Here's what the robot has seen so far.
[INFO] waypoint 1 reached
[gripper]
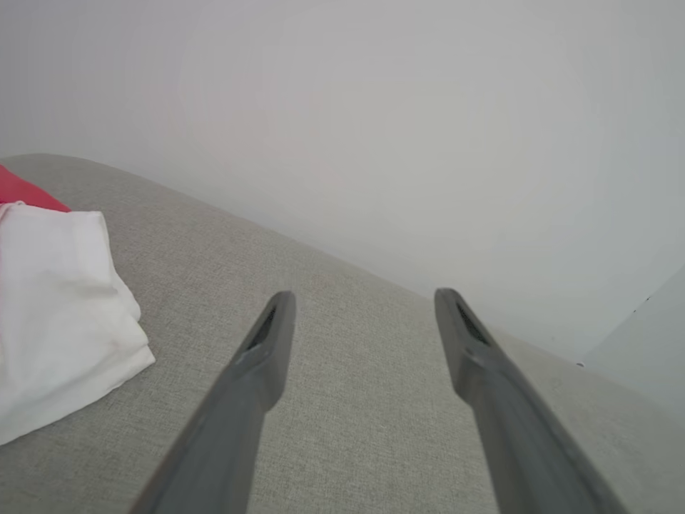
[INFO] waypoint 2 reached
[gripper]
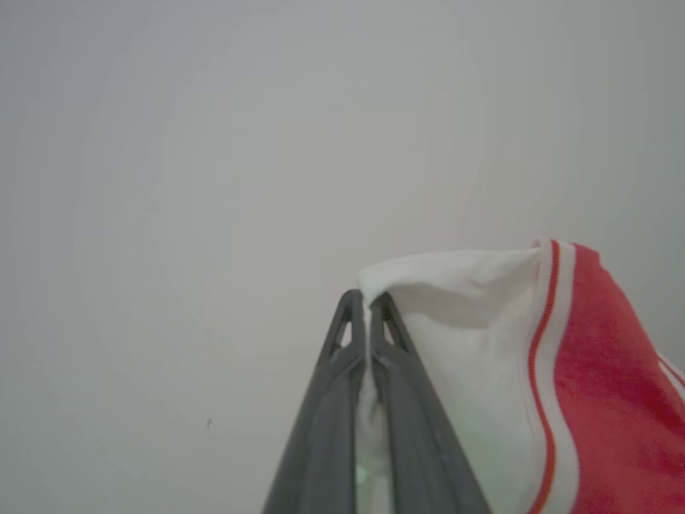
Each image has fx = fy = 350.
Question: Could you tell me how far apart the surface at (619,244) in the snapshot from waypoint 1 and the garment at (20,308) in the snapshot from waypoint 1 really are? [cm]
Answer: 81.7 centimetres.

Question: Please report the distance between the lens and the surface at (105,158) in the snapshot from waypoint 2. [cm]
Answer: 33.2 centimetres.

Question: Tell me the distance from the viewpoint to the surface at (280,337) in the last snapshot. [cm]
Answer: 36.2 centimetres.

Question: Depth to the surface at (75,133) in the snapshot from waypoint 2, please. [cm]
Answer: 32.8 centimetres.

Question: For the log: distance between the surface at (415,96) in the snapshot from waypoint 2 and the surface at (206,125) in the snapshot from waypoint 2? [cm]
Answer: 20.9 centimetres.

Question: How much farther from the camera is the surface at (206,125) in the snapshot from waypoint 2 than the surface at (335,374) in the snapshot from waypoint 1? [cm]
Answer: 4.9 centimetres.

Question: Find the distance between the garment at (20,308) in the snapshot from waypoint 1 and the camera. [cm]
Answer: 19.2 centimetres.

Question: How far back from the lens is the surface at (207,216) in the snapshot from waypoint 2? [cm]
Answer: 34.6 centimetres.

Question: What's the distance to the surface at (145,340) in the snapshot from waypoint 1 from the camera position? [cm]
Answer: 23.0 centimetres.

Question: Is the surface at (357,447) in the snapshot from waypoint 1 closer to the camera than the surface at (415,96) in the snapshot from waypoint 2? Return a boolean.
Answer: True

